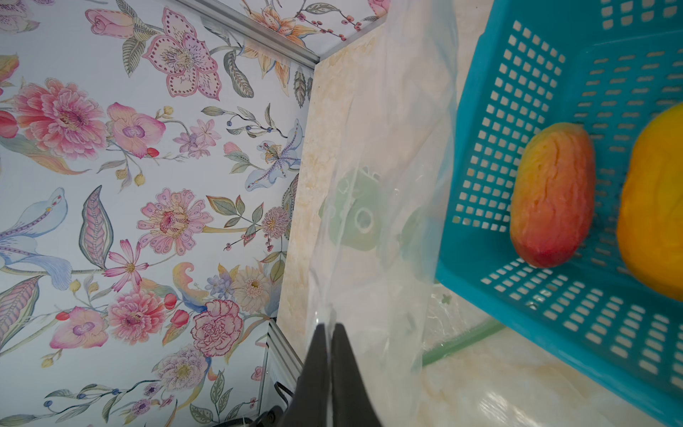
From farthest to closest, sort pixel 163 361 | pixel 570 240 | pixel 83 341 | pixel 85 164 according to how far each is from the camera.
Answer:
pixel 163 361
pixel 83 341
pixel 85 164
pixel 570 240

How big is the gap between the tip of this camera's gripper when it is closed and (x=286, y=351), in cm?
64.6

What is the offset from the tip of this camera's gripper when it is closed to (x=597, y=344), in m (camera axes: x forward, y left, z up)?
(0.044, -0.153, -0.025)

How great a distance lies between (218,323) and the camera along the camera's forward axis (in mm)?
664

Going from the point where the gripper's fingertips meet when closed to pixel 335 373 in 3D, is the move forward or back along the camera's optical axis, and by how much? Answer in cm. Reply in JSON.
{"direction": "back", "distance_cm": 2.6}

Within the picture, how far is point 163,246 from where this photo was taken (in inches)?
22.15

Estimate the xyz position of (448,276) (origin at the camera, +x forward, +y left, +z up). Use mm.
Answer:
(204, -99, -57)

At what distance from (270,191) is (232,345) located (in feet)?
1.413

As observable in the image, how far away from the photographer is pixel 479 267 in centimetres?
20.9

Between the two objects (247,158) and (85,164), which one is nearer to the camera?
(85,164)

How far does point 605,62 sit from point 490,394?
322mm

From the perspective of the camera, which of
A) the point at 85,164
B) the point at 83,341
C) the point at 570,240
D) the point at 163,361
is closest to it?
the point at 570,240

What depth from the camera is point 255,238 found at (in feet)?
2.254

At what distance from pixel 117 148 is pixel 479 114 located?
0.641m

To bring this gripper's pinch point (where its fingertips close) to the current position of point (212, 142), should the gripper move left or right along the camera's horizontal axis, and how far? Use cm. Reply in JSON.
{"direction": "left", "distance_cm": 30.0}

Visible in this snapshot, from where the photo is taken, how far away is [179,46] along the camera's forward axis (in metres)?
0.526

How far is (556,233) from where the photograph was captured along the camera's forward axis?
18.6 centimetres

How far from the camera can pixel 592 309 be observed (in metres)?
0.165

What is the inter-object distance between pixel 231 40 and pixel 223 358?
0.792 metres

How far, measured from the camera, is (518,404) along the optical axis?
24.2 cm

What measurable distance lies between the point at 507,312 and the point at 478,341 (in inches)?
5.54

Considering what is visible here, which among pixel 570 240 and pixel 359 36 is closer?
pixel 570 240

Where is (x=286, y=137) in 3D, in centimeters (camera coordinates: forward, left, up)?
(69.8, 13.6, 18.3)

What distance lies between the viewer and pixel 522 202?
20.6 centimetres

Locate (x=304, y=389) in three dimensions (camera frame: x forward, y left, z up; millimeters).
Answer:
(64, 8, -46)

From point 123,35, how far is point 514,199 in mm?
707

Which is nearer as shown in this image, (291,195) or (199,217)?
(199,217)
